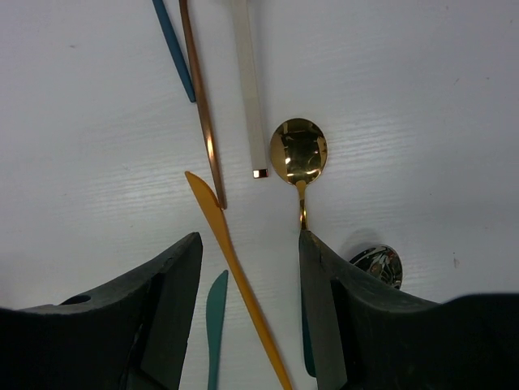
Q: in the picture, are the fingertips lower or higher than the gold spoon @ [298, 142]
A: lower
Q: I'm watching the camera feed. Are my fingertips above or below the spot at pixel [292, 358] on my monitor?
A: above
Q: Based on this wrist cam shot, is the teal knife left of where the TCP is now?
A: yep
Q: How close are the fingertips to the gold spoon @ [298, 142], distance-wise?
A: about 9.5 cm
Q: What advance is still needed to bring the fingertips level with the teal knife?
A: about 1.2 cm
